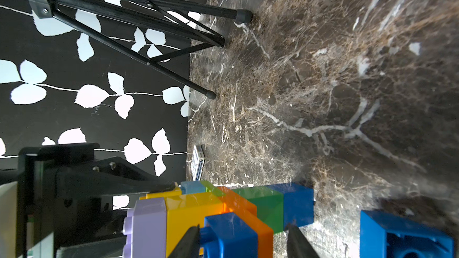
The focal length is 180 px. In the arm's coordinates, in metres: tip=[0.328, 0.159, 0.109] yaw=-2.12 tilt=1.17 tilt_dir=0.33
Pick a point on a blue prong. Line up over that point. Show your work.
Blue prong: pixel (230, 243)
Spot straight below the gripper: (241, 233)
Offset right in the image ~ 0.009 m, after correcting for the viewing angle (in raw pixels, the point is left of the landing spot)
Offset up in the image ~ -0.001 m
Image right, in the arm's axes = (cos(yaw), sin(yaw)) = (cos(-2.12), sin(-2.12)) = (-0.522, -0.853)
Image up, in the arm's axes = (-sin(yaw), cos(yaw)) = (0.853, -0.522)
Move = offset right * image right + offset up * image up = 0.009 * (-0.522, -0.853) + (-0.001) * (0.853, -0.522) = (-0.006, -0.007) m
Target = tip + move = (0.328, 0.159) + (-0.006, -0.007) = (0.322, 0.152) m
Length of the move = sqrt((-0.006)**2 + (-0.007)**2) = 0.009 m
Lined up before moving (within 0.02 m)? 0.009 < 0.02, so yes
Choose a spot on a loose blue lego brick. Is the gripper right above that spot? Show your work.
Loose blue lego brick: pixel (404, 251)
Spot straight below the gripper: (241, 233)
Offset right in the image ~ 0.040 m
Offset up in the image ~ -0.010 m
Image right, in the arm's axes = (cos(yaw), sin(yaw)) = (cos(-2.12), sin(-2.12)) = (-0.522, -0.853)
Image up, in the arm's axes = (-sin(yaw), cos(yaw)) = (0.853, -0.522)
Move = offset right * image right + offset up * image up = 0.040 * (-0.522, -0.853) + (-0.010) * (0.853, -0.522) = (-0.029, -0.029) m
Target = tip + move = (0.328, 0.159) + (-0.029, -0.029) = (0.299, 0.130) m
Length of the move = sqrt((-0.029)**2 + (-0.029)**2) = 0.041 m
Lined up (within 0.02 m)? 0.041 >= 0.02, so no
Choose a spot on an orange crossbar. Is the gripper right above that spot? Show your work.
Orange crossbar: pixel (263, 243)
Spot straight below the gripper: (241, 233)
Offset right in the image ~ 0.009 m
Offset up in the image ~ -0.004 m
Image right, in the arm's axes = (cos(yaw), sin(yaw)) = (cos(-2.12), sin(-2.12)) = (-0.522, -0.853)
Image up, in the arm's axes = (-sin(yaw), cos(yaw)) = (0.853, -0.522)
Move = offset right * image right + offset up * image up = 0.009 * (-0.522, -0.853) + (-0.004) * (0.853, -0.522) = (-0.008, -0.006) m
Target = tip + move = (0.328, 0.159) + (-0.008, -0.006) = (0.320, 0.153) m
Length of the move = sqrt((-0.008)**2 + (-0.006)**2) = 0.010 m
Lined up (within 0.02 m)? 0.010 < 0.02, so yes
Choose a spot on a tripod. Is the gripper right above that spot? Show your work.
Tripod: pixel (209, 43)
Spot straight below the gripper: (241, 233)
Offset right in the image ~ -0.247 m
Offset up in the image ~ 0.275 m
Image right, in the arm's axes = (cos(yaw), sin(yaw)) = (cos(-2.12), sin(-2.12)) = (-0.522, -0.853)
Image up, in the arm's axes = (-sin(yaw), cos(yaw)) = (0.853, -0.522)
Move = offset right * image right + offset up * image up = -0.247 * (-0.522, -0.853) + 0.275 * (0.853, -0.522) = (0.364, 0.067) m
Target = tip + move = (0.328, 0.159) + (0.364, 0.067) = (0.692, 0.226) m
Length of the move = sqrt(0.364**2 + 0.067**2) = 0.370 m
Lined up (within 0.02 m)? 0.370 >= 0.02, so no
